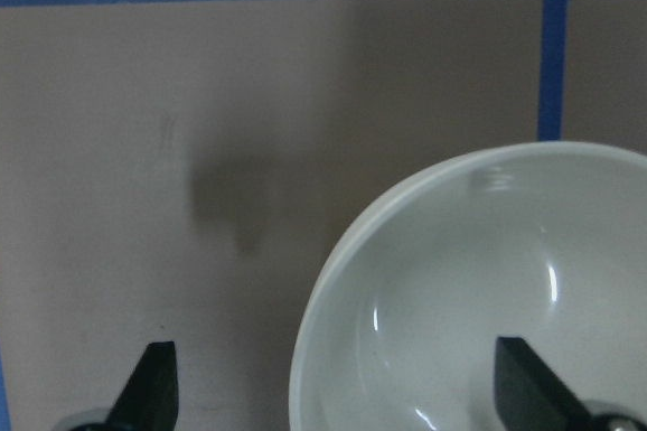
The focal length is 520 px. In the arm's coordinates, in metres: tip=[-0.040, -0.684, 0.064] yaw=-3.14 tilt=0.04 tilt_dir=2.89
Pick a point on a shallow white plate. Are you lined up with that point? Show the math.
Shallow white plate: pixel (516, 240)
Where the gripper would land: (316, 286)
Gap right in the picture ≈ 0.083 m
Gap up in the picture ≈ 0.017 m
Picture right, in the arm's axes = (cos(yaw), sin(yaw)) = (cos(-3.14), sin(-3.14)) = (-1.000, -0.002)
Picture up, in the arm's axes = (-sin(yaw), cos(yaw)) = (0.002, -1.000)
Move = gap right * picture right + gap up * picture up = 0.083 * (-1.000, -0.002) + 0.017 * (0.002, -1.000) = (-0.083, -0.017) m
New position = tip + move = (-0.040, -0.684) + (-0.083, -0.017) = (-0.123, -0.701) m
Length of the move = sqrt((-0.083)^2 + (-0.017)^2) = 0.085 m
Lined up (within 0.02 m)? 0.085 >= 0.02, so no
